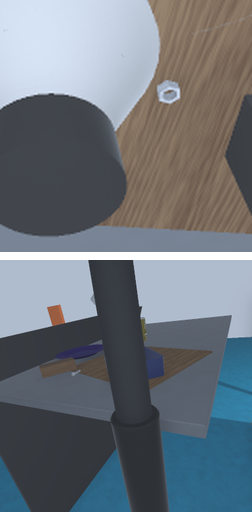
The bottle located at 36,31: less than 29 cm from camera?
a: Yes
b: No
=> a: Yes
I need the actual distance from point 147,77 to the nut located at 170,95, not the on-screen one.
a: 7.9 cm
b: 14.7 cm
=> b: 14.7 cm
Camera distance of the nut located at 170,95?
a: 63.7 cm
b: 30.0 cm
=> b: 30.0 cm
Say how much deeper point 225,195 sits than point 95,54.
a: 11.3 cm
b: 48.2 cm
c: 5.5 cm
d: 23.3 cm
=> d: 23.3 cm
Check whether the distance from the camera to point 147,77 is below 9.7 cm.
a: Yes
b: No
=> b: No
